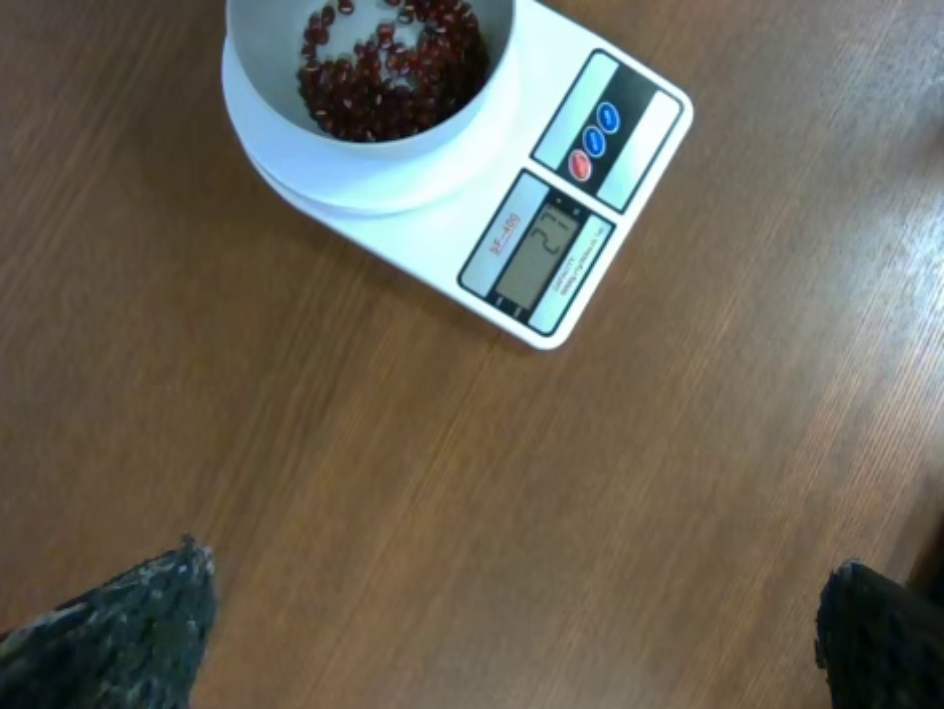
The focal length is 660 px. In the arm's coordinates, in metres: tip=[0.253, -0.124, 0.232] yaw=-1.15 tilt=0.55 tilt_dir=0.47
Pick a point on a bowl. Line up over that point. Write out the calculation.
Bowl: at (270, 41)
Where the gripper would land: (539, 470)
Error right in the picture ≈ -0.123 m
Error up in the picture ≈ 0.196 m
Picture right, in the arm's axes = (cos(yaw), sin(yaw)) = (cos(-1.15), sin(-1.15)) = (0.408, -0.913)
Picture up, in the arm's axes = (-sin(yaw), cos(yaw)) = (0.913, 0.408)
Move = error right × picture right + error up × picture up = -0.123 × (0.408, -0.913) + 0.196 × (0.913, 0.408) = (0.129, 0.192) m
Target = tip + move = (0.253, -0.124) + (0.129, 0.192) = (0.382, 0.068) m
Length of the move = √(0.129² + 0.192²) = 0.231 m
Lined up before the move (within 0.02 m)? 0.231 ≥ 0.02, so no
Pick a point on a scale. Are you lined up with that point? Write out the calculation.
Scale: at (497, 217)
Where the gripper would land: (539, 470)
Error right in the picture ≈ -0.021 m
Error up in the picture ≈ 0.127 m
Picture right, in the arm's axes = (cos(yaw), sin(yaw)) = (cos(-1.15), sin(-1.15)) = (0.408, -0.913)
Picture up, in the arm's axes = (-sin(yaw), cos(yaw)) = (0.913, 0.408)
Move = error right × picture right + error up × picture up = -0.021 × (0.408, -0.913) + 0.127 × (0.913, 0.408) = (0.107, 0.071) m
Target = tip + move = (0.253, -0.124) + (0.107, 0.071) = (0.360, -0.053) m
Length of the move = √(0.107² + 0.071²) = 0.128 m
Lined up (within 0.02 m)? 0.128 ≥ 0.02, so no
